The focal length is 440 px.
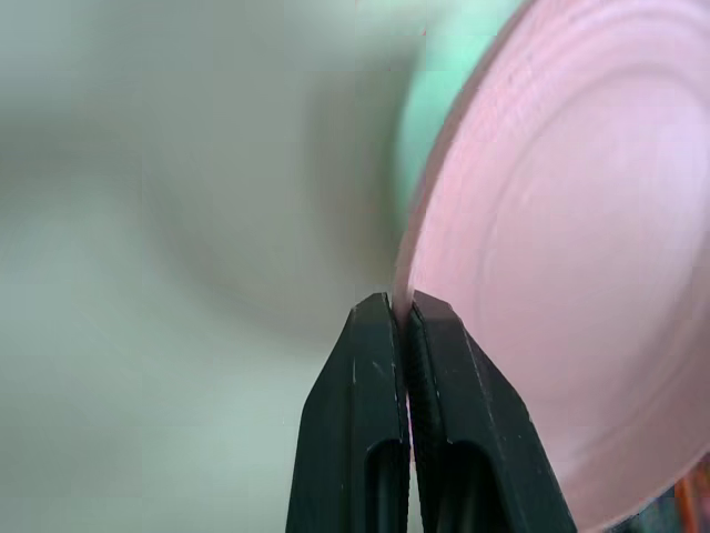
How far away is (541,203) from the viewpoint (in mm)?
125

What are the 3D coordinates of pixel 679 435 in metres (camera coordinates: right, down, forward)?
(0.125, 0.065, 0.167)

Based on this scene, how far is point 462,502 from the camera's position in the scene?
0.207 feet

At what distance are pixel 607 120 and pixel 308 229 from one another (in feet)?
0.415

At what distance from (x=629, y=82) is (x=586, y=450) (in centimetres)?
12.7

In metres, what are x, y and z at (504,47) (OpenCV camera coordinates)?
(0.033, -0.049, 0.095)

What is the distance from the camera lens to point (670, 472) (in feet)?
0.530

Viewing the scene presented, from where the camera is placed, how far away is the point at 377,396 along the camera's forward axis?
2.58 inches

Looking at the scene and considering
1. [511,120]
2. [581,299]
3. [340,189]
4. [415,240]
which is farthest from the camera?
[340,189]

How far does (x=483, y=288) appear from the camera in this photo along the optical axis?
12.4cm

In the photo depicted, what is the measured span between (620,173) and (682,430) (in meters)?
0.107

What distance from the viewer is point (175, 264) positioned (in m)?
0.174

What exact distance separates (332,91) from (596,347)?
167 mm

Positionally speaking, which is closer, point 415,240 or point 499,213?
point 415,240

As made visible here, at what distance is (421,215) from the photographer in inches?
3.39

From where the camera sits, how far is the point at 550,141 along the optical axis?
122 millimetres

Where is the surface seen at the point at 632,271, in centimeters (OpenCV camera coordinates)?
(9.8, 0.1, 15.3)

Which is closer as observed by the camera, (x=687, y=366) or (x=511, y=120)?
(x=511, y=120)

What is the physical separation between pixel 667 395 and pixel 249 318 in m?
0.173

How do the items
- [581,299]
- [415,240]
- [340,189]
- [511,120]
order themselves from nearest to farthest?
[415,240], [511,120], [581,299], [340,189]

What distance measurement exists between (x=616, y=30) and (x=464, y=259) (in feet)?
0.249

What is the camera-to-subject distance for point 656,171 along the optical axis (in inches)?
5.72

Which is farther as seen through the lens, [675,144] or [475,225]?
[675,144]
